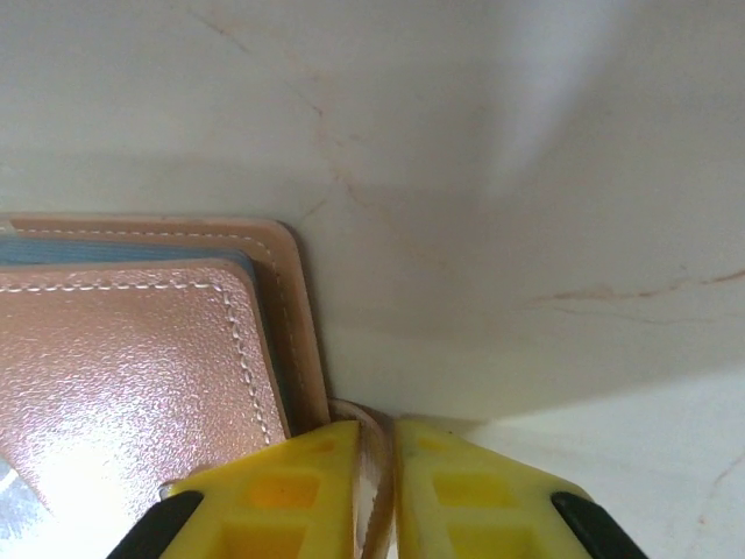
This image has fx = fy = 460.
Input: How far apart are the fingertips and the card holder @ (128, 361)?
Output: 5.0cm
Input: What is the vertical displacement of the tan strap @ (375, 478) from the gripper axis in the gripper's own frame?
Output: down by 0.4cm
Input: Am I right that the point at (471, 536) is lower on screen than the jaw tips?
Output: yes
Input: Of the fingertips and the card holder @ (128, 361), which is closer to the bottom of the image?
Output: the fingertips
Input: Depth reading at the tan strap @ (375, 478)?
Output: 9.0cm
